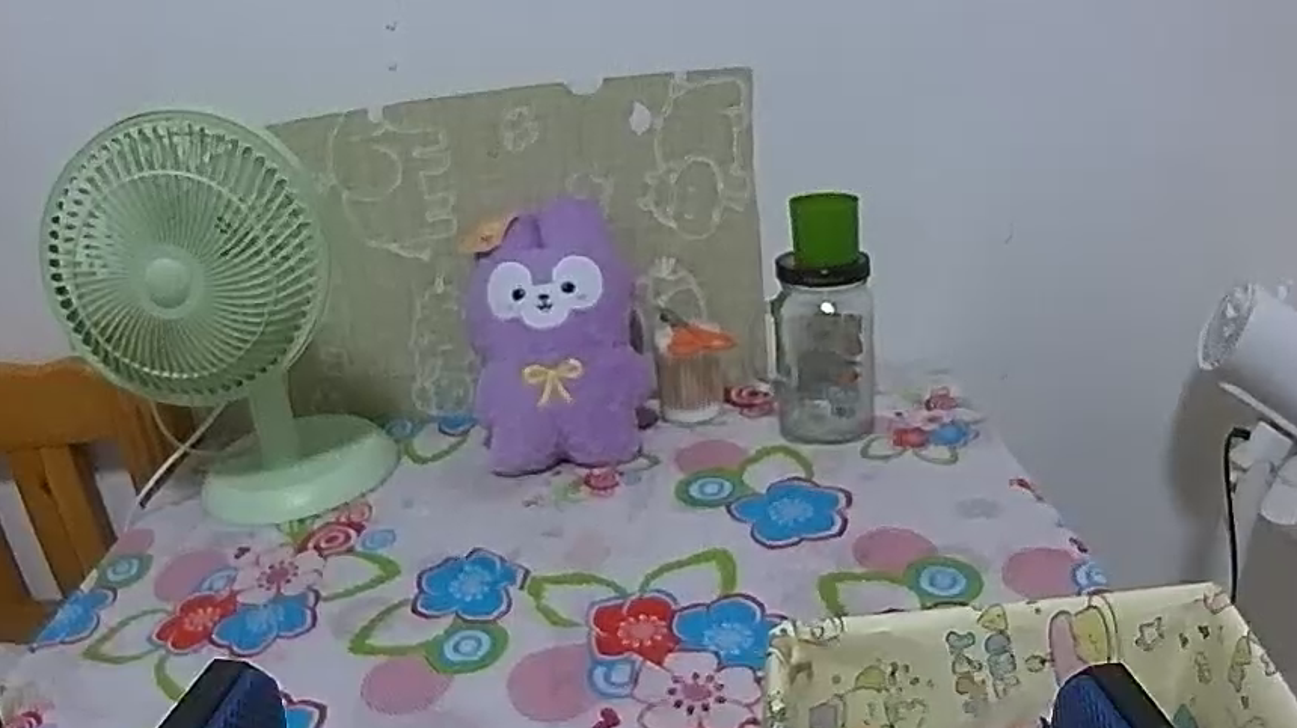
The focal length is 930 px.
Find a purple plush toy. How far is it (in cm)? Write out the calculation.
Position in the image: (567, 383)
Edges: (470, 343), (631, 326)
Size in pixels = sqrt((631 - 470)^2 + (343 - 326)^2) = 162 px
Actual size: about 12.8 cm
Depth = focal length * actual size / size in pixels = 930 * 12.8 / 162 = 73.5 cm
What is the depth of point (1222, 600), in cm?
32.9
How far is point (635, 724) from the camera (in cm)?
45.0
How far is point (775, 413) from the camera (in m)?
0.78
